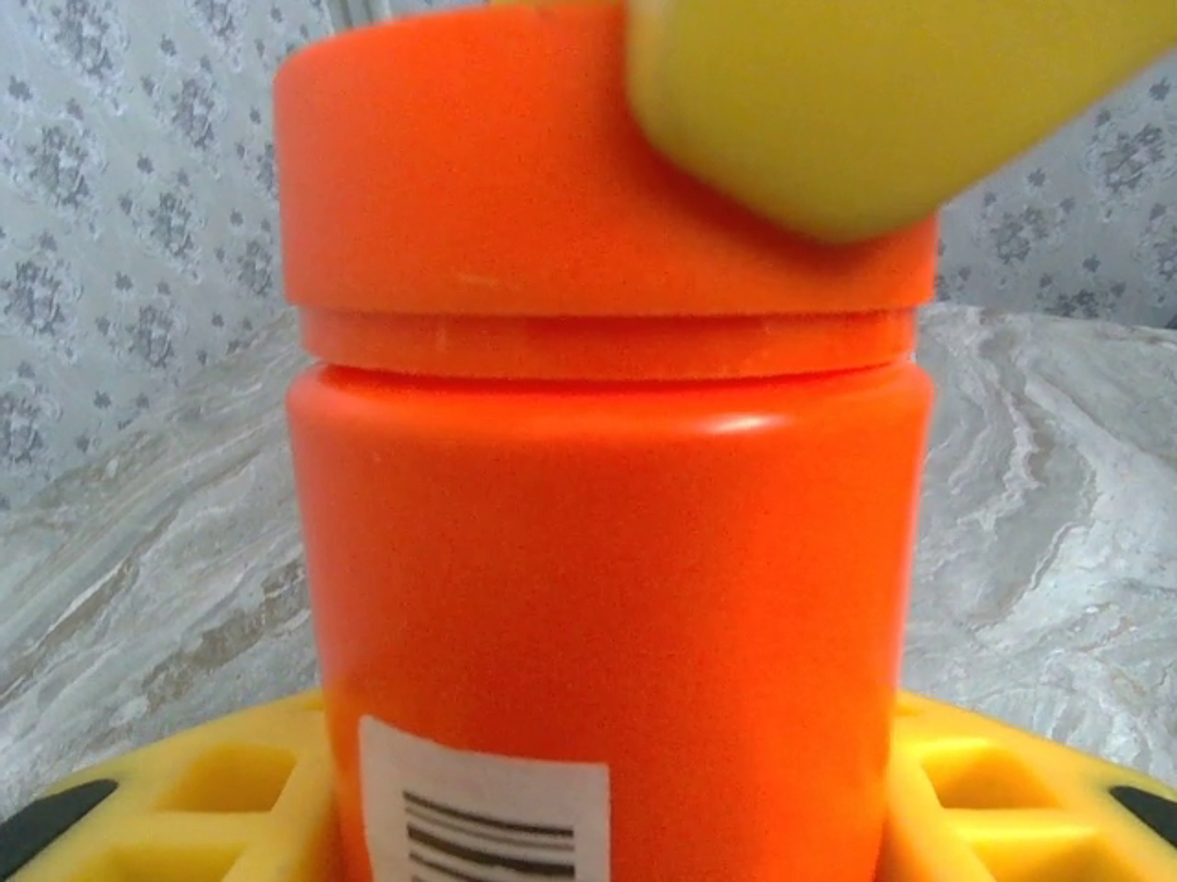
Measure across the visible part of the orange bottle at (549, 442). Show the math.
True size ≈ 4.6 cm
Edge pixels: (293, 442), (922, 442)
Apparent size = 922 - 293 = 629 px
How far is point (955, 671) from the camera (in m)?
0.328
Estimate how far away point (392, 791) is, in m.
0.054
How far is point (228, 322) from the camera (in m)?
0.611
